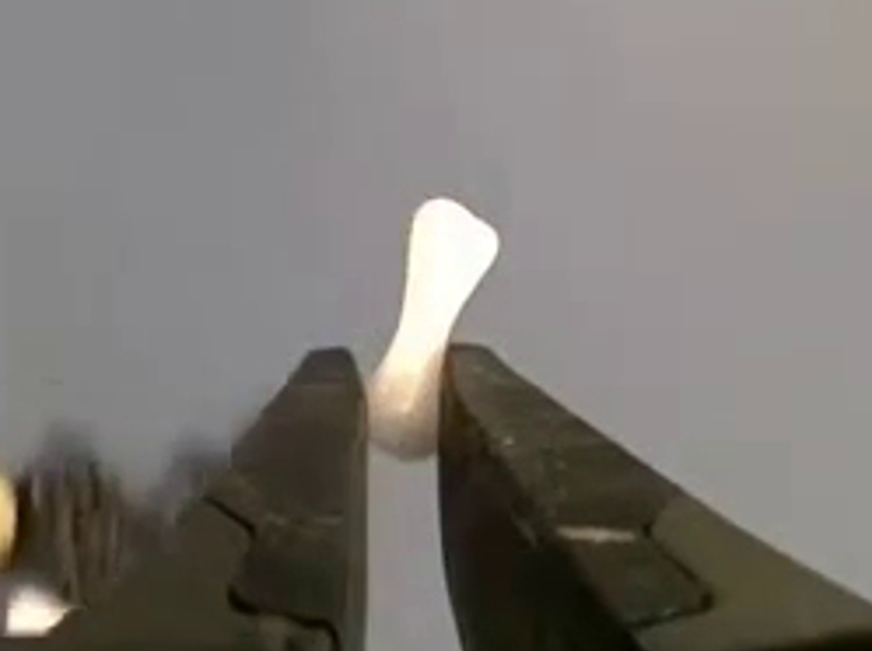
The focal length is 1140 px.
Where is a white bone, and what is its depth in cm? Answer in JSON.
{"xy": [453, 243], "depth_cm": 11.3}
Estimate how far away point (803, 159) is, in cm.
28.2
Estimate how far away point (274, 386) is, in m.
0.210
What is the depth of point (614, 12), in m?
0.295
